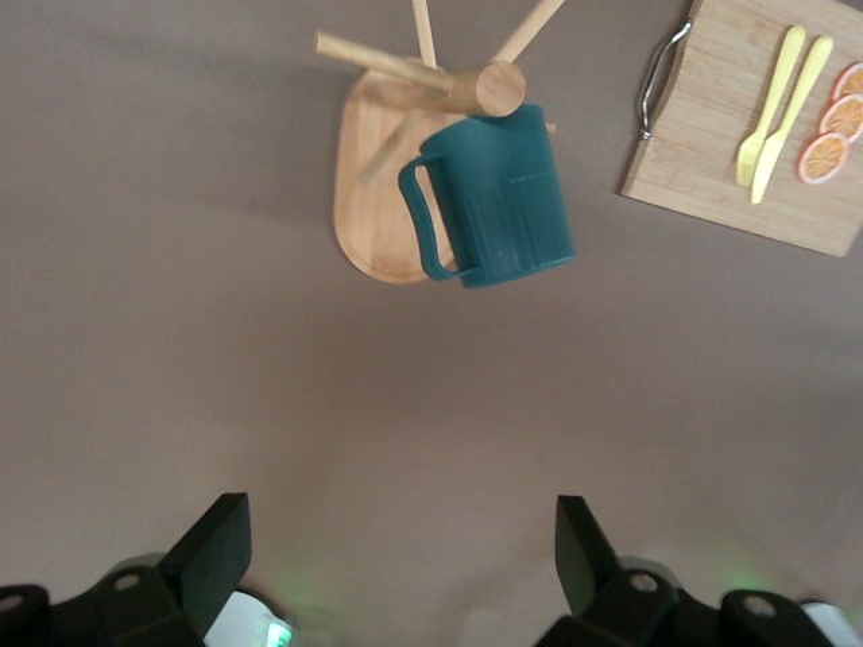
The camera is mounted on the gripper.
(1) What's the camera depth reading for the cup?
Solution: 0.305 m
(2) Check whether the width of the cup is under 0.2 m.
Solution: yep
